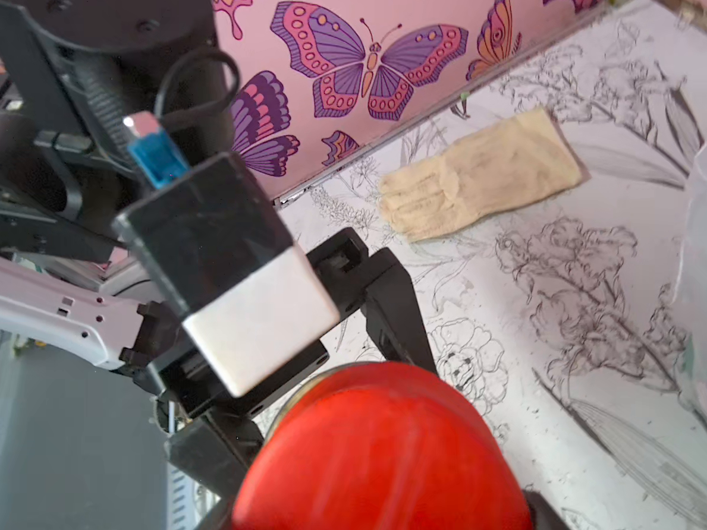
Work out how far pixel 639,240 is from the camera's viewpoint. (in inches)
15.9 inches
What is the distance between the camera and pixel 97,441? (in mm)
596 millimetres
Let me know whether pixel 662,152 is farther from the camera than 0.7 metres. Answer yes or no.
no
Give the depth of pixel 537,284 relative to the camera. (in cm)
43.0 centimetres
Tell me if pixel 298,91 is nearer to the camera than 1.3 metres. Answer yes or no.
yes
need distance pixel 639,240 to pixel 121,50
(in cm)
46.3 centimetres
